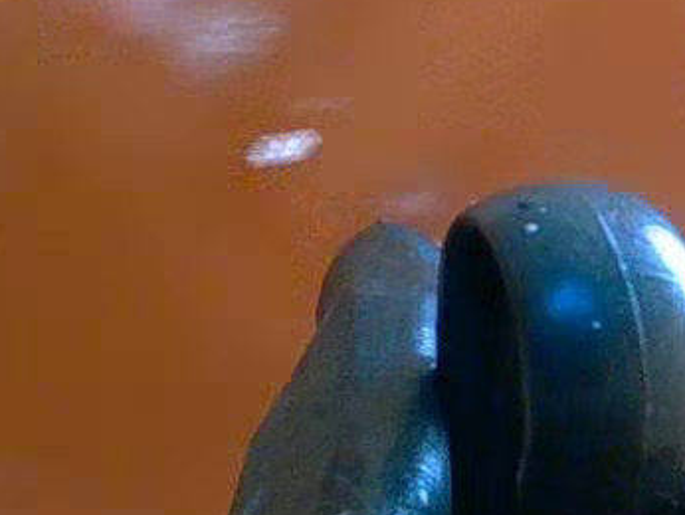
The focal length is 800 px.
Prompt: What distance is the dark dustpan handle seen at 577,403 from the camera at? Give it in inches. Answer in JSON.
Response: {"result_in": 2.2}

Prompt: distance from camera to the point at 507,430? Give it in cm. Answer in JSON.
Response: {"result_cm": 5.9}

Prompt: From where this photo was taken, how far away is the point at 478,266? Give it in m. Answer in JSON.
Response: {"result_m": 0.063}

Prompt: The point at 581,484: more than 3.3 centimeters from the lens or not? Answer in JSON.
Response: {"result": true}

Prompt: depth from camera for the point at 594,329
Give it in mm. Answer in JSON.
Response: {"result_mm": 57}

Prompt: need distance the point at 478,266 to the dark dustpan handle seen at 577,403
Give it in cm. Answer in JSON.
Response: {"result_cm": 1.3}

